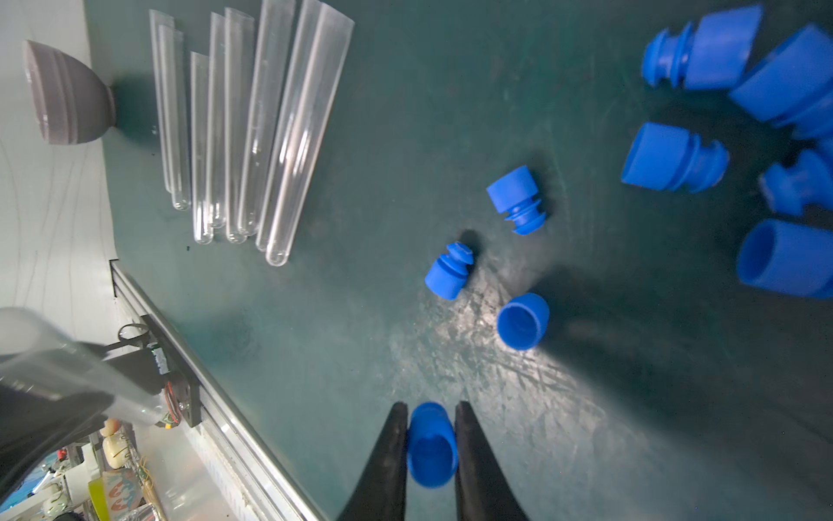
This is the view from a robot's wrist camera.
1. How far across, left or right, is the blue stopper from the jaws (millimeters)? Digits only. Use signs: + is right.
+1
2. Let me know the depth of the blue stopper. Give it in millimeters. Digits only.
82
